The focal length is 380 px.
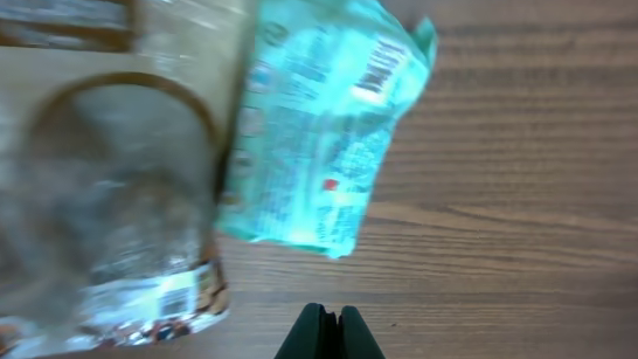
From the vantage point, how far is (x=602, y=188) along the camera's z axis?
0.24 metres

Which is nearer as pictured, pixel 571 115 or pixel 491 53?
pixel 491 53

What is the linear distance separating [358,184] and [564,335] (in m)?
0.27

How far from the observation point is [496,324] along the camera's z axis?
29.3cm

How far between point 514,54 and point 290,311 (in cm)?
20.4

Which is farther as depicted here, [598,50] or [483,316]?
[483,316]

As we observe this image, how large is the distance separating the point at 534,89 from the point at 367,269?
0.14 metres

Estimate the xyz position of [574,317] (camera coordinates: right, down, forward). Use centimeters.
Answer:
(21.2, 11.5, 30.3)

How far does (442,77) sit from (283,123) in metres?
0.09

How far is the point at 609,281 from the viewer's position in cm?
28.6

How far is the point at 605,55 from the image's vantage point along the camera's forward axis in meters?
0.20

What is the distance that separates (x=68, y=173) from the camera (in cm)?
15.6

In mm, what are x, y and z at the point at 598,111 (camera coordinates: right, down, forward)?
(160, -39, 211)

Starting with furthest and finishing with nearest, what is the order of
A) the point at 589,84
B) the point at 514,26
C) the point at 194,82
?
1. the point at 589,84
2. the point at 514,26
3. the point at 194,82

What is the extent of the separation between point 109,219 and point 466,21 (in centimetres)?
18.8

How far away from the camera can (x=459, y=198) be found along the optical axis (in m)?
0.23

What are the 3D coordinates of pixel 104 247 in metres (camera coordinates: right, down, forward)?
(-0.097, 0.031, 0.174)

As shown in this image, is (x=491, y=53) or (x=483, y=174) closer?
(x=491, y=53)

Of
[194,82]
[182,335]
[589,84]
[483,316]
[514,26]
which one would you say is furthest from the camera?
[483,316]

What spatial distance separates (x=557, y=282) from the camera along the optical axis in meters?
0.28

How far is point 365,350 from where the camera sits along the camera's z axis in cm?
6.8

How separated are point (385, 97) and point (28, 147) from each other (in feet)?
0.47

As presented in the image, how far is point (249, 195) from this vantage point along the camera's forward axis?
17.5cm
